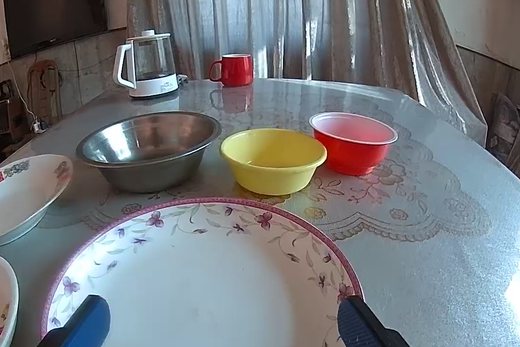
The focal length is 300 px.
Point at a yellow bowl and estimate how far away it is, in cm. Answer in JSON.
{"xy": [273, 160], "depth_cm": 35.4}
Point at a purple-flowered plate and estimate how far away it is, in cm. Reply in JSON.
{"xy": [200, 323], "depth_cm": 18.2}
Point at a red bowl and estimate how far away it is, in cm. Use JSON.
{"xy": [354, 142], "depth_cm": 29.7}
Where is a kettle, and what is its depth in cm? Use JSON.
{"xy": [148, 67], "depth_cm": 66.9}
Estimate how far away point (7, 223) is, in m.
0.282
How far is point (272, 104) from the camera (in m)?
0.602
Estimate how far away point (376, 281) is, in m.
0.203
